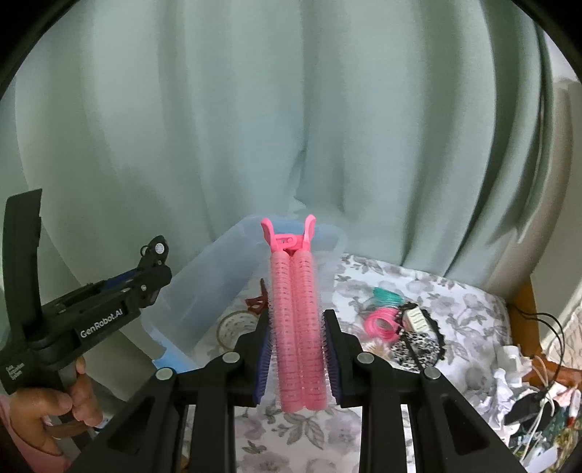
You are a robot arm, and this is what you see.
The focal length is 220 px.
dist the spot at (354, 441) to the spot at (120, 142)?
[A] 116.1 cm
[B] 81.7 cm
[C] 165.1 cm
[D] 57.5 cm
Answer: D
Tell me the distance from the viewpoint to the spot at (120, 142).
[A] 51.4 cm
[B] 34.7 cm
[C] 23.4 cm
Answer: C
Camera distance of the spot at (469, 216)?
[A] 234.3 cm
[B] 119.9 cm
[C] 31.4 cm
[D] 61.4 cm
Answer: C
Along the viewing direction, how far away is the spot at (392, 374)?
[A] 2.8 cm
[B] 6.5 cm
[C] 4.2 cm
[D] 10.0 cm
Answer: B
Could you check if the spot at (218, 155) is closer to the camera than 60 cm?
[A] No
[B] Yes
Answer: B
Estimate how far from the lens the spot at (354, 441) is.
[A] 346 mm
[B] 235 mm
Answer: B
